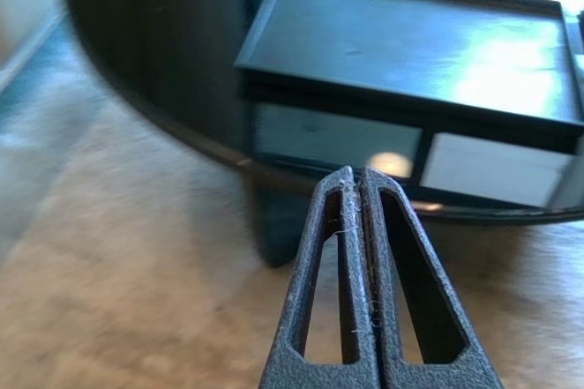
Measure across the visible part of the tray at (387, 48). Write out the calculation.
Actual size ≈ 36.2 cm
Endpoints: (252, 26), (578, 79)
Size in the image = sqrt((578 - 252)^2 + (79 - 26)^2) = 330 px
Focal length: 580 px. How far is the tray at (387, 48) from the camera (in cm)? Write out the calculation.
Distance = focal length * actual size / size in the image = 580 * 36.2 / 330 = 63.6 cm
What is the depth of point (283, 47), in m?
0.63
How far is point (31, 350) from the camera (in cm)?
85.1
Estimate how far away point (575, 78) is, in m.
0.61
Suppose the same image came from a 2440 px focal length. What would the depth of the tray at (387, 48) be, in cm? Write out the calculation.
Distance = focal length * actual size / size in the image = 2440 * 36.2 / 330 = 267.7 cm
